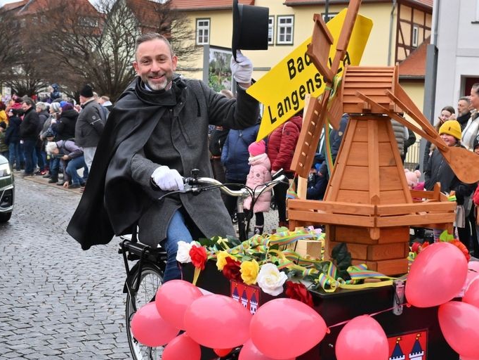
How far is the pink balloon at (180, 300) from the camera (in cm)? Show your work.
Opposite edges: (187, 281), (164, 320)
Actual size ≈ 20.6 cm
Size in the image = √((187 − 164)² + (320 − 281)²) = 45 px
Focal length ≈ 850 px
Depth = focal length × actual size ÷ size in the image = 850 × 20.6 ÷ 45 = 389.1 cm
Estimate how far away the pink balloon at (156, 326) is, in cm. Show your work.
Opposite edges: (136, 311), (165, 344)
Actual size ≈ 22.0 cm
Size in the image = √((165 − 136)² + (344 − 311)²) = 44 px
Depth = focal length × actual size ÷ size in the image = 850 × 22.0 ÷ 44 = 425.0 cm
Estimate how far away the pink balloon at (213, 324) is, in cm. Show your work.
Opposite edges: (183, 319), (251, 319)
Actual size ≈ 28.0 cm
Size in the image = 251 − 183 = 68 px
Depth = focal length × actual size ÷ size in the image = 850 × 28.0 ÷ 68 = 350.0 cm
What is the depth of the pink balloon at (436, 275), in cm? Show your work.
Opposite edges: (436, 242), (436, 306)
Actual size ≈ 24.8 cm
Size in the image = 306 − 242 = 64 px
Depth = focal length × actual size ÷ size in the image = 850 × 24.8 ÷ 64 = 329.4 cm
